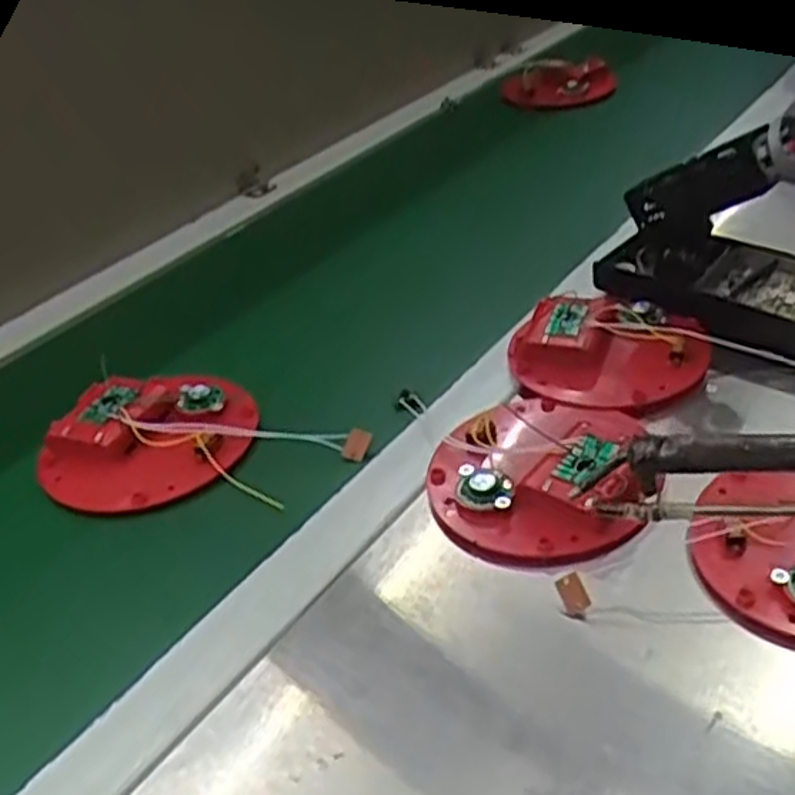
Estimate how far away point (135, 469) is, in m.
0.51
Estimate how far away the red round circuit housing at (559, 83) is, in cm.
102.8
